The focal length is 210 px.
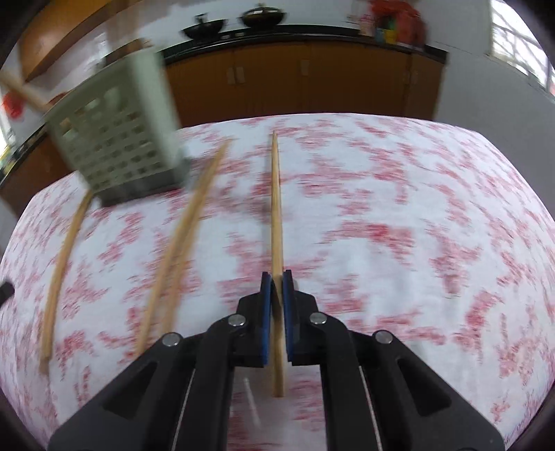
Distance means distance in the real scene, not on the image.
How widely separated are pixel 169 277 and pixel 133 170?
118mm

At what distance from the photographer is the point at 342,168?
0.659 ft

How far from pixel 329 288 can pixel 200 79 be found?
4.345 ft

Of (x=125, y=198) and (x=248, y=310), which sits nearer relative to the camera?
(x=248, y=310)

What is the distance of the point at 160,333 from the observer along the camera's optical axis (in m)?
0.110

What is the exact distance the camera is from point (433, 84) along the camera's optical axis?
100.1 centimetres

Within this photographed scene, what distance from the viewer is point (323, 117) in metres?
0.283

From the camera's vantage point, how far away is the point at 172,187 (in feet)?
0.646

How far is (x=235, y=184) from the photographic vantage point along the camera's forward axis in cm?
19.4

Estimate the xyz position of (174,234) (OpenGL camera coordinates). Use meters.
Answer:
(-0.083, -0.007, -0.160)

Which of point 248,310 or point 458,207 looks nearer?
point 248,310

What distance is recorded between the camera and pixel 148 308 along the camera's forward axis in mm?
120

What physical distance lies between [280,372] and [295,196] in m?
0.134

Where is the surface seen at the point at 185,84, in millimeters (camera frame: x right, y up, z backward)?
(-544, 842, -975)

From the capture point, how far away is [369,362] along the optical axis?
0.062 m

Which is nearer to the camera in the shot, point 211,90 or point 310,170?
point 310,170

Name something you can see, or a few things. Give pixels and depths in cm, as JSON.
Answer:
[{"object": "single chopstick", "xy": [275, 194], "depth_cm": 17.6}, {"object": "pale green perforated holder", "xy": [118, 138], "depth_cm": 14.0}]

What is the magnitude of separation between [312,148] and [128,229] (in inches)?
8.32
